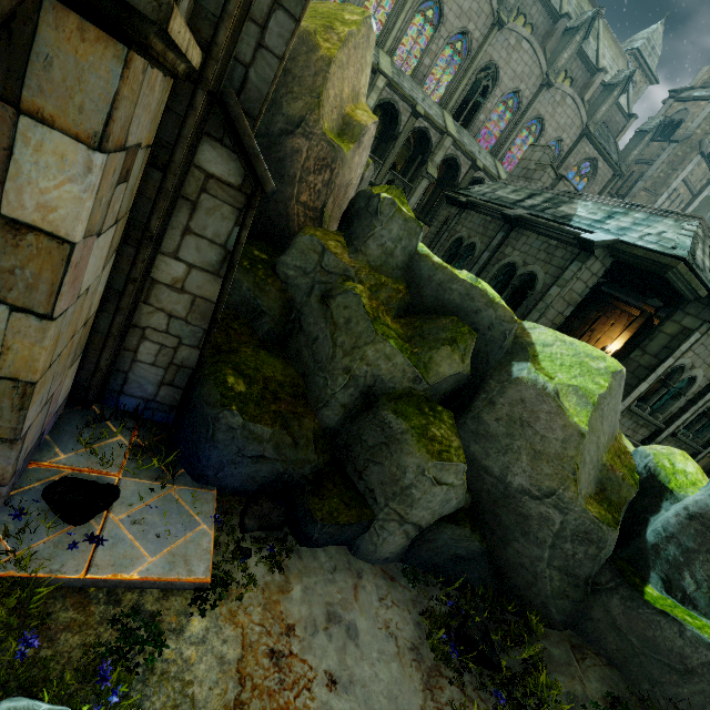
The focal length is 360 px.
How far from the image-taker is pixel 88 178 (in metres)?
2.23

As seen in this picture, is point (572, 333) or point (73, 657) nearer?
point (73, 657)

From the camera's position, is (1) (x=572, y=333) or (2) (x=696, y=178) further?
(2) (x=696, y=178)

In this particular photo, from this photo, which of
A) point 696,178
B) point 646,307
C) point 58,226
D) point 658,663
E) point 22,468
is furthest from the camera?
point 696,178

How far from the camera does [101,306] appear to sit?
4.11 meters

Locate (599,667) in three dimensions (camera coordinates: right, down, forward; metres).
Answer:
(3.24, 4.13, 4.70)

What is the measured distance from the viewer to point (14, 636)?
2.79 m

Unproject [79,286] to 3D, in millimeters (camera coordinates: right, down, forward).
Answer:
(-2255, -558, 2904)

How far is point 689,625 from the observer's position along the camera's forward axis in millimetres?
4258

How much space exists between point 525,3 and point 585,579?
38958 millimetres

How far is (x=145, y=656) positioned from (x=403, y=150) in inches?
1902

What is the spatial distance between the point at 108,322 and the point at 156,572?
2.83m

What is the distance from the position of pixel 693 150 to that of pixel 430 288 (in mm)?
42648

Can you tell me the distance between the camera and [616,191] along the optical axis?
3606 centimetres

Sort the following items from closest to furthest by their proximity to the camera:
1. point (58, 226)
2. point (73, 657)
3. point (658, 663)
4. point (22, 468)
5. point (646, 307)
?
1. point (58, 226)
2. point (73, 657)
3. point (22, 468)
4. point (658, 663)
5. point (646, 307)

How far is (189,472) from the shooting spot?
477 centimetres

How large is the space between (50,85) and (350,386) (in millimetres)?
4100

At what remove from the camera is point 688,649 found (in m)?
4.18

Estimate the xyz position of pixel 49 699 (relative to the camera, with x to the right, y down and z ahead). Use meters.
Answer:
(-2.22, 2.50, 2.58)

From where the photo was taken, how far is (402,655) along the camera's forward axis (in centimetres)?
445

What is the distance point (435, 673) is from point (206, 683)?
2802mm

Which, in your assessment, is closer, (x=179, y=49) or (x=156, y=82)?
(x=179, y=49)

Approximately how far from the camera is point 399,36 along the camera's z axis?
23750 mm
